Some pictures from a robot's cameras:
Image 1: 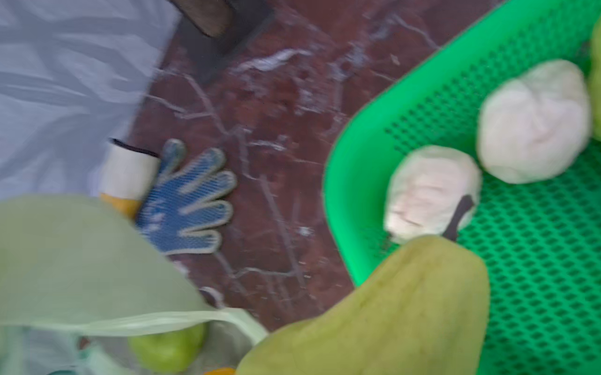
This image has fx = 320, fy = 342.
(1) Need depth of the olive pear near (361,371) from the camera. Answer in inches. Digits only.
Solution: 2.9
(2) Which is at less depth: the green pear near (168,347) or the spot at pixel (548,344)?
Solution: spot at pixel (548,344)
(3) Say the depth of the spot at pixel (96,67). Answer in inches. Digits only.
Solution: 22.4
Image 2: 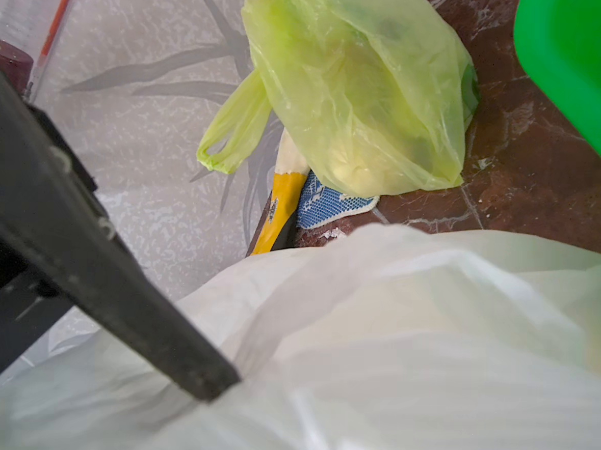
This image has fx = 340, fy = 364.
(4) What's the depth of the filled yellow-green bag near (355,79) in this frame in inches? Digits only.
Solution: 11.2
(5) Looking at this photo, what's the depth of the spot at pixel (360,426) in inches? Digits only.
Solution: 3.4
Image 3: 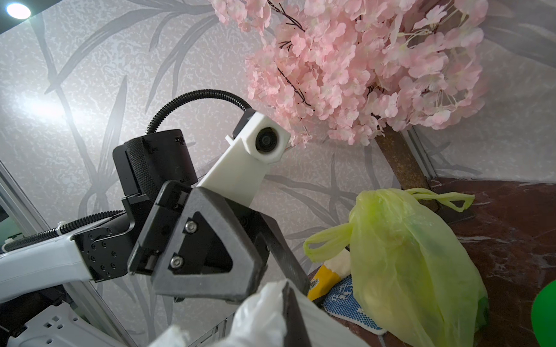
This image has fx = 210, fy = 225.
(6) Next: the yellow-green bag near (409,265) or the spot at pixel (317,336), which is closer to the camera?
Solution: spot at pixel (317,336)
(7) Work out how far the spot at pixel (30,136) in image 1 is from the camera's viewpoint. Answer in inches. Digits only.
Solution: 20.9
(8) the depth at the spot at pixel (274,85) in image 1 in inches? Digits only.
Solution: 16.9
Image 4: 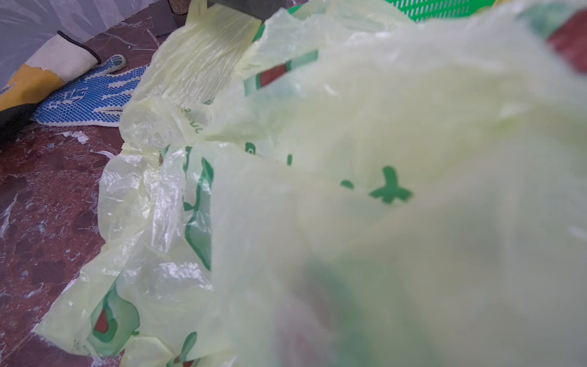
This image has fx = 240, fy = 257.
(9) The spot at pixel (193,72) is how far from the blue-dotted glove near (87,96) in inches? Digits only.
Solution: 12.0
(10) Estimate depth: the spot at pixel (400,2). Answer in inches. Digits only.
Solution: 11.9
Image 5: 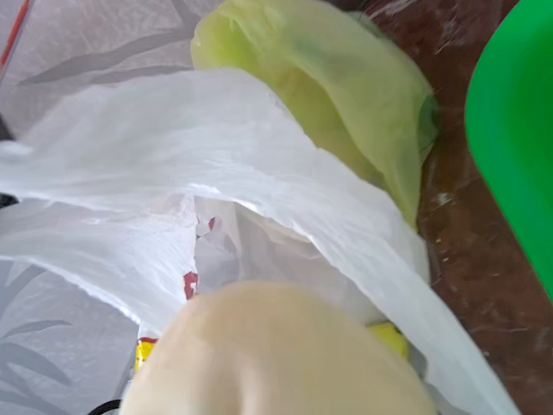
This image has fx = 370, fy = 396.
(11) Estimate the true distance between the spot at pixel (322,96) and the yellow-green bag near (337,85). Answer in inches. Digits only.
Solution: 1.0
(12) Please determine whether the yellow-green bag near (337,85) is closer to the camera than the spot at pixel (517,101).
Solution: No.
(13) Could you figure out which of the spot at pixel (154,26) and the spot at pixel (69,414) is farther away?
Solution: spot at pixel (69,414)
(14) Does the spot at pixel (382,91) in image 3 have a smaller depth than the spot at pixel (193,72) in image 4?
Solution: No.
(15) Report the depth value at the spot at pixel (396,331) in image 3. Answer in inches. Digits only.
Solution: 11.5
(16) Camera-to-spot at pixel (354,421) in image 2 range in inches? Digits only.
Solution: 3.4
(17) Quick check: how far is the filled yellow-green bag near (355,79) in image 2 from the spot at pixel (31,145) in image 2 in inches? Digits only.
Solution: 10.0
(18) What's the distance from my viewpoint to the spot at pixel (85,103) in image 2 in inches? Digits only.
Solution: 21.0
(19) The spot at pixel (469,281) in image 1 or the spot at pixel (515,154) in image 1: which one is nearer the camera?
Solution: spot at pixel (469,281) in image 1
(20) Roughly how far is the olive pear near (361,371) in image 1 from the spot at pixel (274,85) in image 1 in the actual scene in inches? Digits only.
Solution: 15.5
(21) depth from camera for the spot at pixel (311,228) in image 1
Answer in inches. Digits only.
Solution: 13.6
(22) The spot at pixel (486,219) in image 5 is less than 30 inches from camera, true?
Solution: Yes.
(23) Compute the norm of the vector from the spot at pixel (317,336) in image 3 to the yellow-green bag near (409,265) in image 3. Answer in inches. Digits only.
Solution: 11.4
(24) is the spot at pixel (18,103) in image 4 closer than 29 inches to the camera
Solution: Yes.
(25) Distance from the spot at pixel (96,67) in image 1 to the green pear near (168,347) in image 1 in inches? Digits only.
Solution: 17.5
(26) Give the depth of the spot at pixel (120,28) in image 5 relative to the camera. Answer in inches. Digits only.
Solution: 21.2
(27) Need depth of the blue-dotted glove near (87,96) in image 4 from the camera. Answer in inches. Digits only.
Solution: 14.7
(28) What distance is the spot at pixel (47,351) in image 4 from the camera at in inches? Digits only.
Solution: 7.7
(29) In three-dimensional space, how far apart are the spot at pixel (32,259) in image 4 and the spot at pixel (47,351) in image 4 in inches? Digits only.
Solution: 3.7
